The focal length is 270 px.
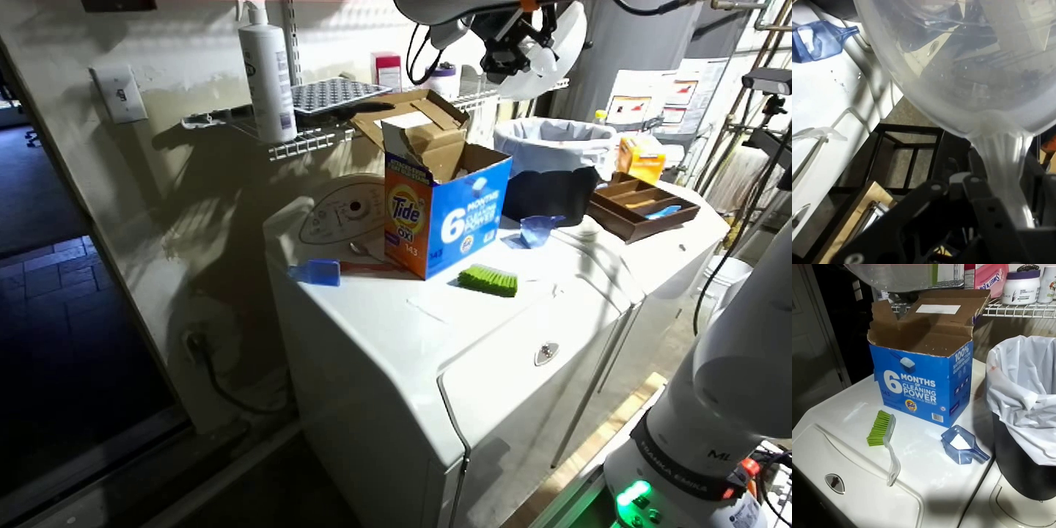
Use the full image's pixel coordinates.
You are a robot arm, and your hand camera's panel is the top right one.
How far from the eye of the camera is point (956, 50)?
178mm

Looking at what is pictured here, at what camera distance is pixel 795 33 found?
0.513 metres

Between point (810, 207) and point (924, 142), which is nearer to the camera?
point (810, 207)

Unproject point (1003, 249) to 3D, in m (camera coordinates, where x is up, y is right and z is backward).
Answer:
(-0.033, 0.022, -0.074)

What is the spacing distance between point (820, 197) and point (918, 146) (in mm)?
1027

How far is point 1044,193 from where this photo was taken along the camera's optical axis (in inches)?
4.71

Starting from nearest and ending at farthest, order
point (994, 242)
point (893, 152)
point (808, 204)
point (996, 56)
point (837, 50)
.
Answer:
point (994, 242)
point (996, 56)
point (837, 50)
point (808, 204)
point (893, 152)

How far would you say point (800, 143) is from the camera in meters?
0.554

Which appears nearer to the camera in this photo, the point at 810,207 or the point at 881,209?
the point at 810,207

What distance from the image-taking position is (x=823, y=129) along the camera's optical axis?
1.889ft

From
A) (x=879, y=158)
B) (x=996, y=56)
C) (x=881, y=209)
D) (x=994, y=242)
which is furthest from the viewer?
(x=879, y=158)

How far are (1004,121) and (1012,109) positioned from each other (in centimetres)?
1.2

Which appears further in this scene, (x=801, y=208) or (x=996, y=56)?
(x=801, y=208)

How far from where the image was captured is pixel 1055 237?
88 mm

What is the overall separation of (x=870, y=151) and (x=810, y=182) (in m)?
0.908

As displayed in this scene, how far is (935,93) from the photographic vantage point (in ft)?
0.577

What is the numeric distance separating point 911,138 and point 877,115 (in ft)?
3.148

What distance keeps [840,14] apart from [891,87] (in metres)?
0.226

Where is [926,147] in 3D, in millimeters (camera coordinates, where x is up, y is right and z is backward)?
(-96, 17, -1617)

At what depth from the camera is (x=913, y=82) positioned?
0.579 ft

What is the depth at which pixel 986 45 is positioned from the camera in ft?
0.571

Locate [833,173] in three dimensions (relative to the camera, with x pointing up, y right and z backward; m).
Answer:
(-0.097, -0.210, -0.654)

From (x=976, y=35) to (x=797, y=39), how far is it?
0.442m
